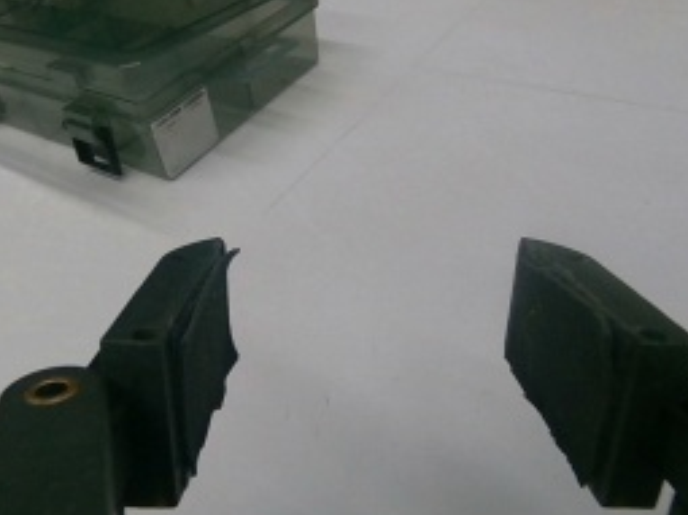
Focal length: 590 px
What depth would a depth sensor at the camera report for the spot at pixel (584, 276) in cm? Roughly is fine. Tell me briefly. Somewhere near 9 cm.
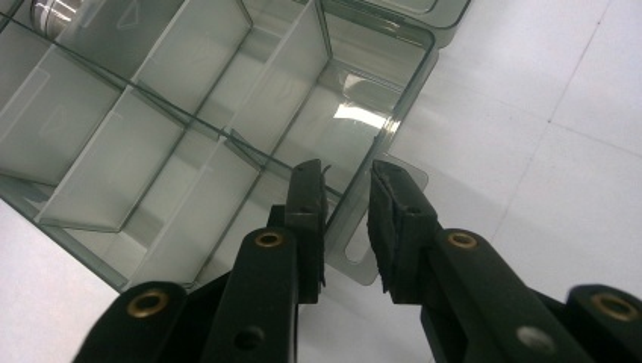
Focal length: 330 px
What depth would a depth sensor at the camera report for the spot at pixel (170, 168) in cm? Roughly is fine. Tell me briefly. Somewhere near 16 cm.
